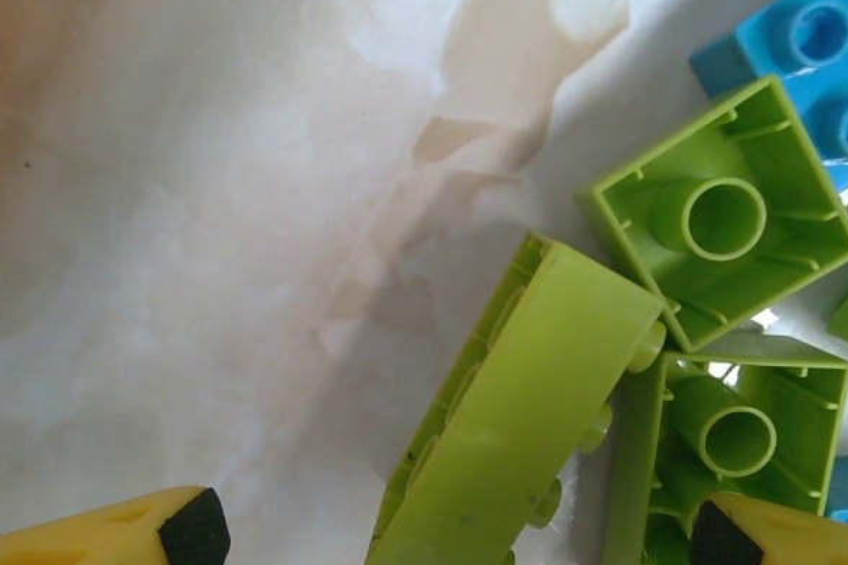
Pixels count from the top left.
Operator: Would moving the gripper to the right take it away from the upturned lime brick near 737,437? Answer yes or no.
Robot: no
Operator: Which way along the left-right axis of the frame is the hand from the blue brick near 821,51?
Robot: left
Operator: To drag the upturned lime brick near 737,437 across to the blue brick near 821,51, does it go up or down in the image?
Robot: up
